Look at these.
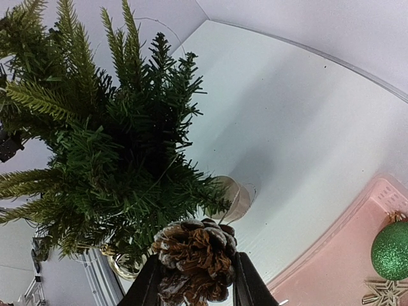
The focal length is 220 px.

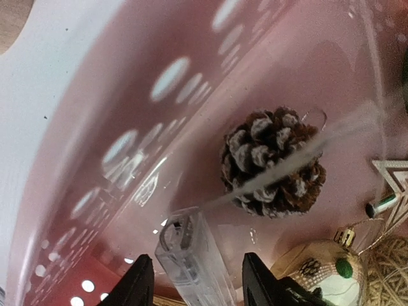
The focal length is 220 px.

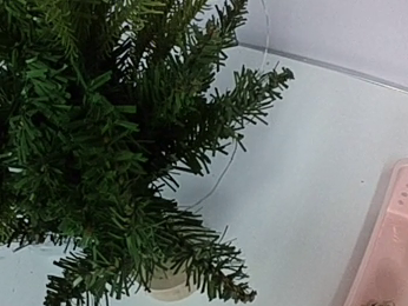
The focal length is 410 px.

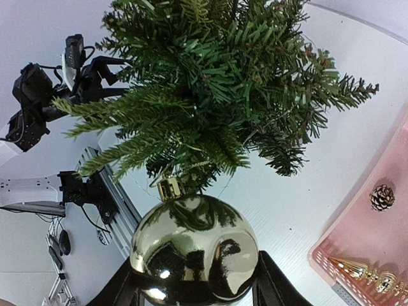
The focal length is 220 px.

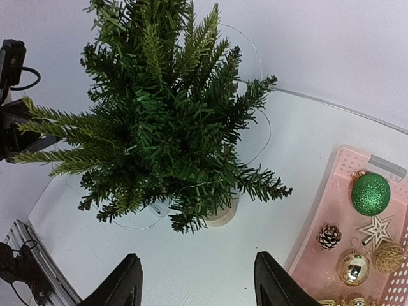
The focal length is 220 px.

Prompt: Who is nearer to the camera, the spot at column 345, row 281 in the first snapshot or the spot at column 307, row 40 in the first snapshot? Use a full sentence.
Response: Looking at the spot at column 345, row 281 in the first snapshot and the spot at column 307, row 40 in the first snapshot, what sits nearer the lens is the spot at column 345, row 281 in the first snapshot.

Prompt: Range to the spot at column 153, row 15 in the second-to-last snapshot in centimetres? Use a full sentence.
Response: From where the picture was taken, the spot at column 153, row 15 in the second-to-last snapshot is about 11.7 cm away.

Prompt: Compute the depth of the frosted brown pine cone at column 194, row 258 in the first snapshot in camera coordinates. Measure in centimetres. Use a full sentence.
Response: The frosted brown pine cone at column 194, row 258 in the first snapshot has a depth from the camera of 8.4 cm.

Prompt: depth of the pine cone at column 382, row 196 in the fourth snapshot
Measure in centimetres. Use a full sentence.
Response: The scene depth at the pine cone at column 382, row 196 in the fourth snapshot is 24.8 cm.

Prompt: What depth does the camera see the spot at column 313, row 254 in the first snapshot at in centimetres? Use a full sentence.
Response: By my estimate, the spot at column 313, row 254 in the first snapshot is 27.7 cm from the camera.

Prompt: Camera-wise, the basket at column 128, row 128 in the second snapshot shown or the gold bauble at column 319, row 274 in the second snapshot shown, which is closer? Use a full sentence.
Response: Of the basket at column 128, row 128 in the second snapshot shown and the gold bauble at column 319, row 274 in the second snapshot shown, the camera is closer to the gold bauble.

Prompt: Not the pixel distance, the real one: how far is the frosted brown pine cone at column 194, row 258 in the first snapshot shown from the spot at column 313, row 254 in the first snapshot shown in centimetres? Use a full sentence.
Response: The distance of the frosted brown pine cone at column 194, row 258 in the first snapshot shown from the spot at column 313, row 254 in the first snapshot shown is about 28.1 cm.

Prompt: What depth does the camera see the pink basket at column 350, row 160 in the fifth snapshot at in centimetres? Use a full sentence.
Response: Relative to the camera, the pink basket at column 350, row 160 in the fifth snapshot sits at a depth of 33.7 cm.

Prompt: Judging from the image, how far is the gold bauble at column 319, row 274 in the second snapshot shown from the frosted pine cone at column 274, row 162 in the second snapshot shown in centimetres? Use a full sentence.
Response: Measured in 3D, the distance from the gold bauble at column 319, row 274 in the second snapshot shown to the frosted pine cone at column 274, row 162 in the second snapshot shown is 5.8 cm.

